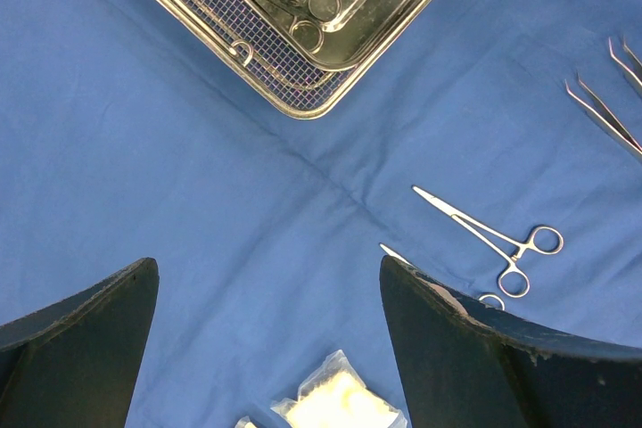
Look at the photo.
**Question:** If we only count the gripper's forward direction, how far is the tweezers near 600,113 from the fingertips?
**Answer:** 184 millimetres

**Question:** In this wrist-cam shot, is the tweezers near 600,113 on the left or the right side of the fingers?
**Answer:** right

